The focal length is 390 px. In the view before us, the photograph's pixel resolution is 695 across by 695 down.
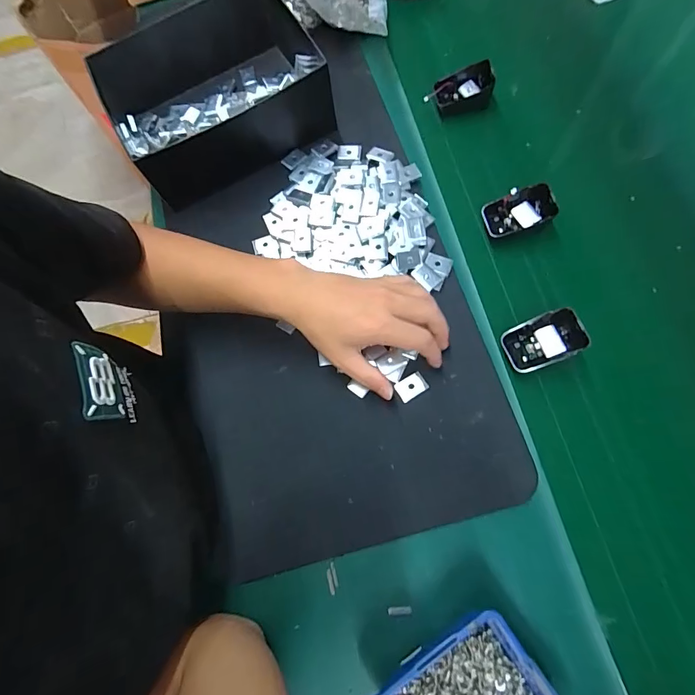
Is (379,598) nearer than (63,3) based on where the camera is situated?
Yes

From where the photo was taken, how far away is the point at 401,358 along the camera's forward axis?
1.261 ft

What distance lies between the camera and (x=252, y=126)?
419mm

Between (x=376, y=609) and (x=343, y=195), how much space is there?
412 mm

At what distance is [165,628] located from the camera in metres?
0.262

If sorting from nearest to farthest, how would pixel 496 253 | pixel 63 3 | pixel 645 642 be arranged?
pixel 645 642, pixel 496 253, pixel 63 3

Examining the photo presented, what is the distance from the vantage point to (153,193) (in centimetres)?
44.4

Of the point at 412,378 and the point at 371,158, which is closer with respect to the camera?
the point at 412,378

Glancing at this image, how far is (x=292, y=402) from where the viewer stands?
389 mm

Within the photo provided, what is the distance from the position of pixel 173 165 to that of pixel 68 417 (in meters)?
0.320

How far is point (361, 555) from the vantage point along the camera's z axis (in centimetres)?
34.6

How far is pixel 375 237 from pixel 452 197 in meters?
0.158

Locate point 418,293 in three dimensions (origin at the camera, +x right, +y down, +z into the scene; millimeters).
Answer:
(65, -49, 352)

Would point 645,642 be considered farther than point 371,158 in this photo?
No

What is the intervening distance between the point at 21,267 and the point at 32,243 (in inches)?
1.18

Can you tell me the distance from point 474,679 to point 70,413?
0.336 metres

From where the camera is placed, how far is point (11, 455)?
0.178 metres

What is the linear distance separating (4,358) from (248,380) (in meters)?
0.228

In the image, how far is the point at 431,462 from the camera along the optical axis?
1.177ft

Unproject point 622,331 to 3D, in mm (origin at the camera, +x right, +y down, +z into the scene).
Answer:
(293, -17, 413)

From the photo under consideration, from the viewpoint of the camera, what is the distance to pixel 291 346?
0.401 m

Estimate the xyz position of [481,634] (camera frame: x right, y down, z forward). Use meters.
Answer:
(0.105, 0.223, 0.302)

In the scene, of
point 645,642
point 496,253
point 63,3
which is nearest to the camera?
point 645,642
